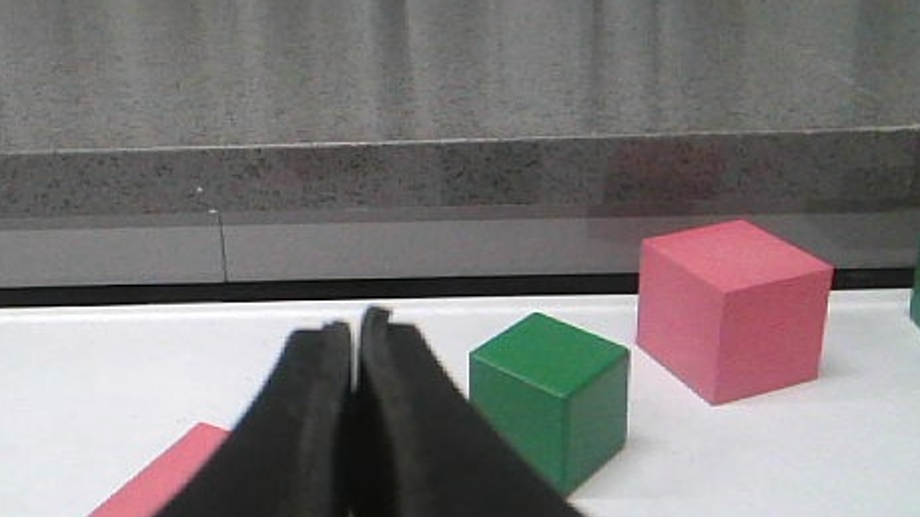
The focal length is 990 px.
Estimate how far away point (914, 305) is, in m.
0.515
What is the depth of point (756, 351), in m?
0.453
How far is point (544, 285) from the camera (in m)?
0.567
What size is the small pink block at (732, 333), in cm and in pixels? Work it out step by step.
Physical size: about 9.0 cm
Edges: (729, 400), (739, 220)
Size in the image = sqrt((739 - 729)^2 + (400 - 220)^2) = 180 px
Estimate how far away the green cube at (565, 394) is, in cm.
40.9
